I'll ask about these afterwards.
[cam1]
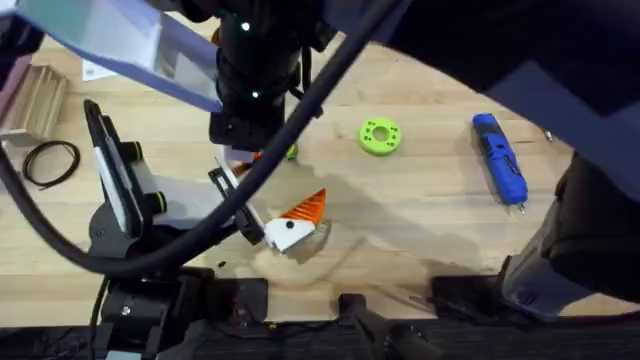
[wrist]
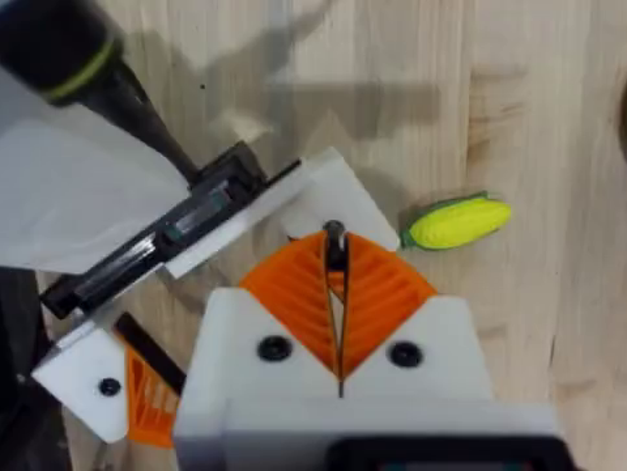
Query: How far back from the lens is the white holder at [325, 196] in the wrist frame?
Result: That's 0.208 metres.
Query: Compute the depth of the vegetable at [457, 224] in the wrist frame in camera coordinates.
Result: About 0.375 metres from the camera.
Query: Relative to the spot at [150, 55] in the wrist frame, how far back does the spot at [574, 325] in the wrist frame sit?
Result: Close to 0.070 metres.
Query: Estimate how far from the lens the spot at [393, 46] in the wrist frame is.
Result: Roughly 0.366 metres from the viewpoint.
